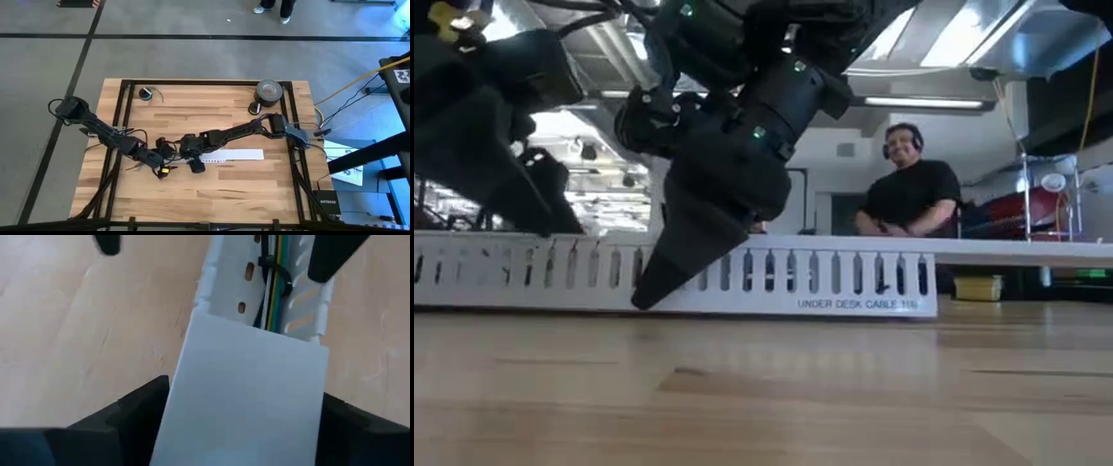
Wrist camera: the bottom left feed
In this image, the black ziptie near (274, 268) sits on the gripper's right.
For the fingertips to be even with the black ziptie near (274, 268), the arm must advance 0.04 m.
